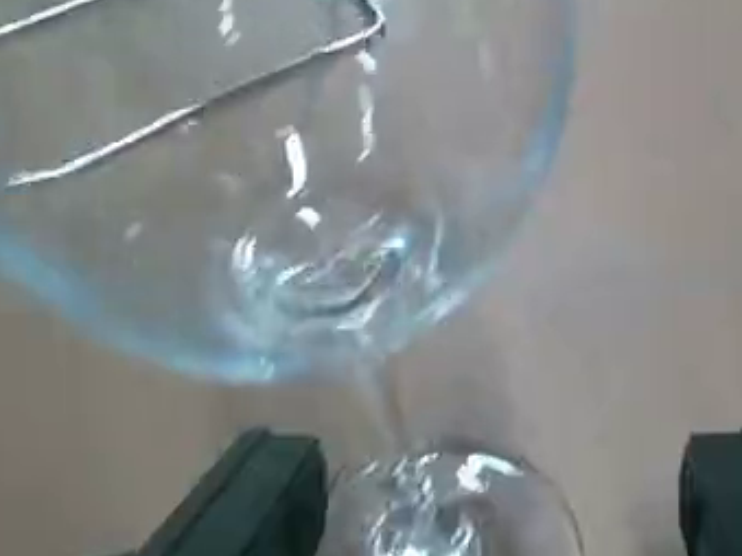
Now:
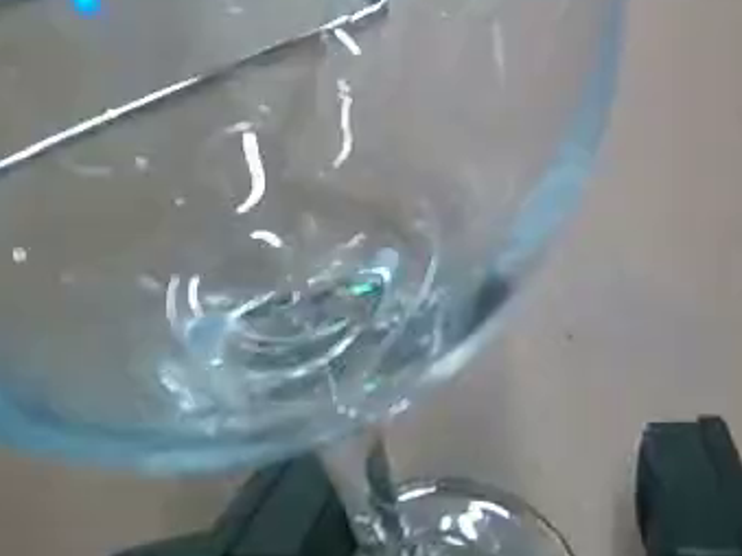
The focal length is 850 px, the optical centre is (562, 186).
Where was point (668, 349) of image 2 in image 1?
[645, 319]
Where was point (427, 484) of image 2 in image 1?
[430, 443]
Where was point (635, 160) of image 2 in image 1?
[611, 154]
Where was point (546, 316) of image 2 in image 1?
[534, 295]
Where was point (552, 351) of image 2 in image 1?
[541, 325]
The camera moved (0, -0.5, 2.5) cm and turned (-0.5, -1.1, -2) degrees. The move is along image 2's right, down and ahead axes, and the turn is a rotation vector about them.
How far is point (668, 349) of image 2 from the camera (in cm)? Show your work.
In image 1: (645, 319)
Lens distortion: small
Without the rotation = (645, 319) rotated by (0.5, 1.1, 2) degrees = (657, 315)
Parallax in y = 315 - 349 = -34 px
Pixels from centre = 315 - 186 = 129 px
Depth = (focal length * move down - pixels from centre * move ahead) / parallax = (850 * (-0.5) - 129 * 2.5) / (-34) = (-425 - 322.5) / (-34) = -747.5 / (-34) = 22.0 cm
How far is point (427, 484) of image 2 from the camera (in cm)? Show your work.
In image 1: (430, 443)
Lens distortion: small
Without the rotation = (430, 443) rotated by (0.5, 1.1, 2) degrees = (438, 430)
Parallax in y = 430 - 484 = -54 px
Pixels from centre = 430 - 186 = 244 px
Depth = (focal length * move down - pixels from centre * move ahead) / parallax = (850 * (-0.5) - 244 * 2.5) / (-54) = (-425 - 610) / (-54) = -1035 / (-54) = 19.2 cm
